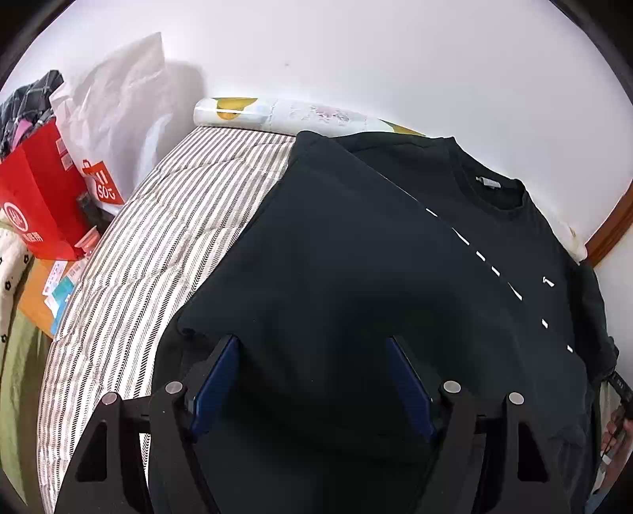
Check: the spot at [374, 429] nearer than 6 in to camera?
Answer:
yep
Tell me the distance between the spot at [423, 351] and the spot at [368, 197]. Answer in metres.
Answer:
roughly 0.129 m
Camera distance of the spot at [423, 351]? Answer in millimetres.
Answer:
roughly 137 mm
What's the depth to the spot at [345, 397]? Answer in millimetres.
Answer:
roughly 117 mm
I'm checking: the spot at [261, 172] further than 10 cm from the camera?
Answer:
yep
